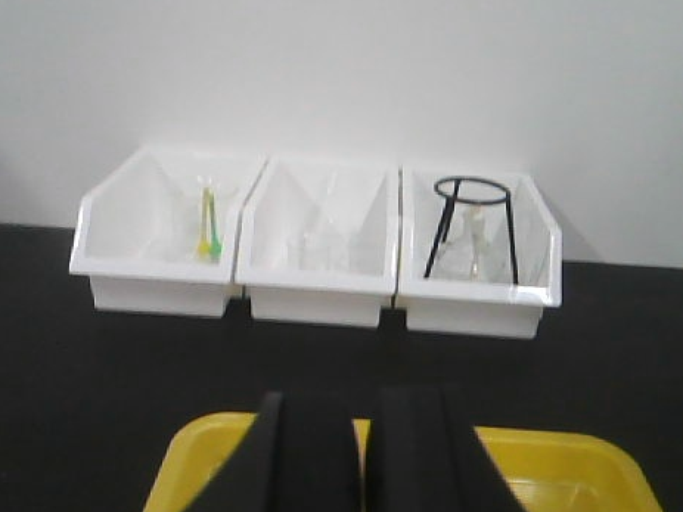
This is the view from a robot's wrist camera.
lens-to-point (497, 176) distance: 866 mm
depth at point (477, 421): 600 mm
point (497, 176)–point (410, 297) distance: 251 mm
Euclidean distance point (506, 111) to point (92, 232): 473 mm
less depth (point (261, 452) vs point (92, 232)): point (261, 452)
